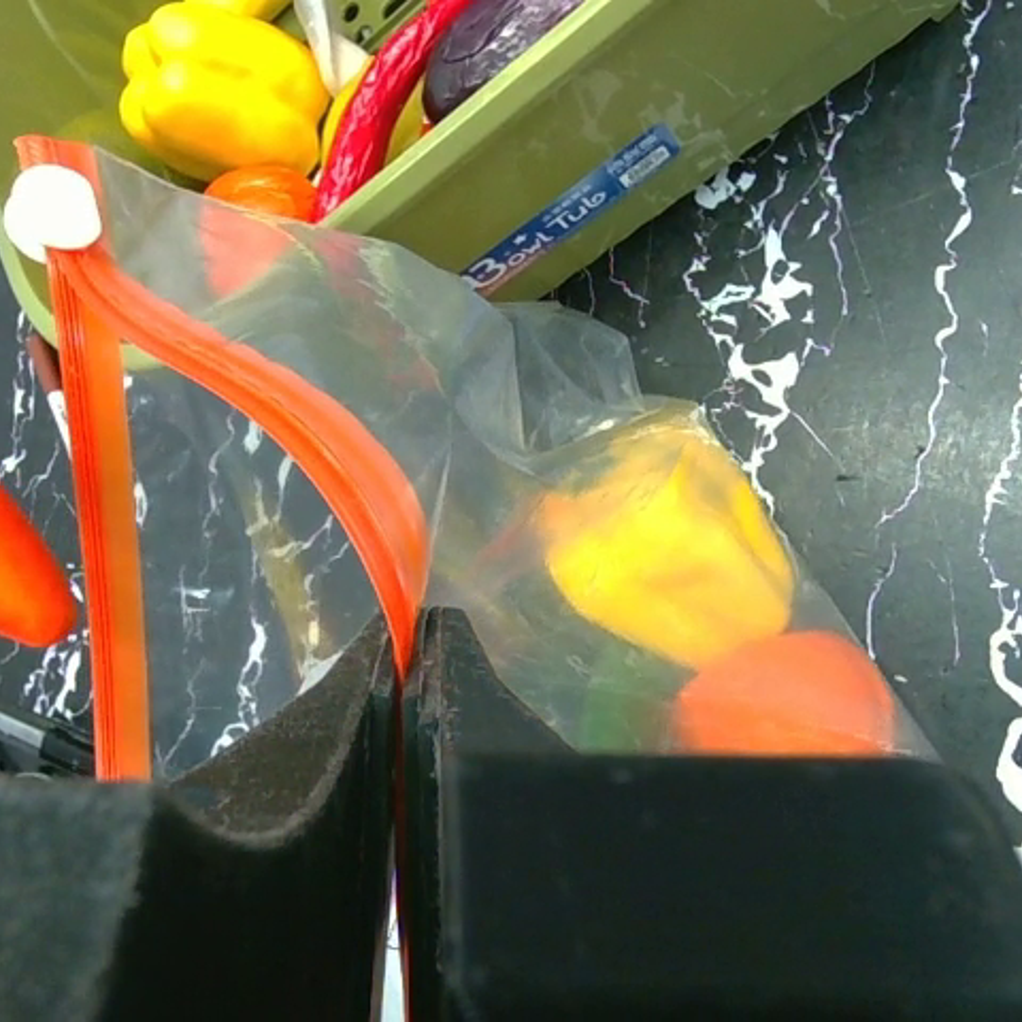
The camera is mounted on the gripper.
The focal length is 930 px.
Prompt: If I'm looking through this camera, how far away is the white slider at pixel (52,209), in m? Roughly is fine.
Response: Looks like 0.17 m.

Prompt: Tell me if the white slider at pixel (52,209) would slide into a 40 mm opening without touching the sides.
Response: yes

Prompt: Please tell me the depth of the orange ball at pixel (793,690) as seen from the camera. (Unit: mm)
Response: About 324 mm from the camera.

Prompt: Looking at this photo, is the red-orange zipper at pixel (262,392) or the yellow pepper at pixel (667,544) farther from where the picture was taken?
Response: I'd go with the yellow pepper.

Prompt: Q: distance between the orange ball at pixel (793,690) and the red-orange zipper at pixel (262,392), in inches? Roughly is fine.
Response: Approximately 10 in.

